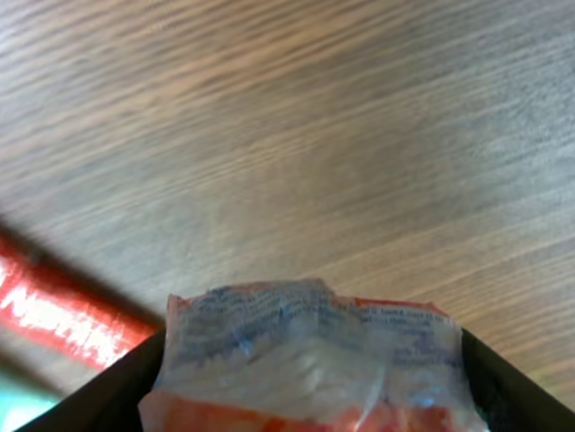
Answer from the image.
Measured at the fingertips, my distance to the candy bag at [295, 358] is 3 cm.
